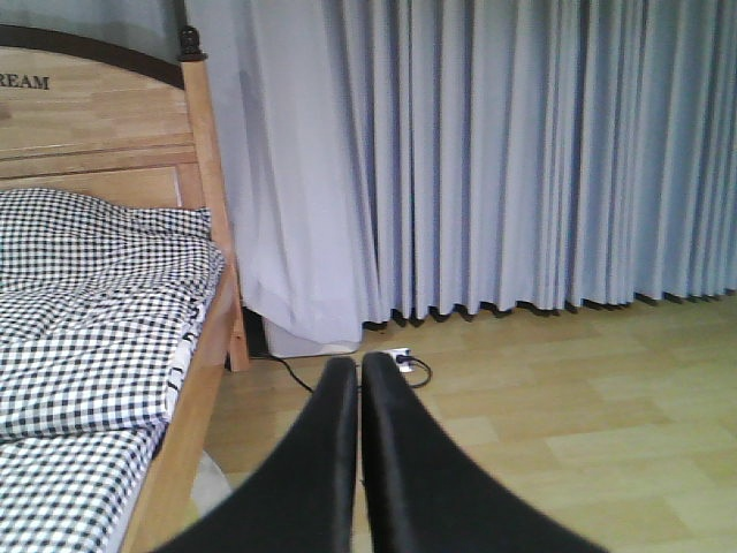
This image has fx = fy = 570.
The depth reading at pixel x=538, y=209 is 212 centimeters.
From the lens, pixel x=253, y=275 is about 190 centimeters away.
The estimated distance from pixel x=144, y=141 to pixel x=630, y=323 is 182 centimeters.
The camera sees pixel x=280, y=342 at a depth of 201 centimeters.
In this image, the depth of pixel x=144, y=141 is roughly 171 centimeters.
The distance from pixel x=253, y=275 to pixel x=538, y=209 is 107 centimeters.
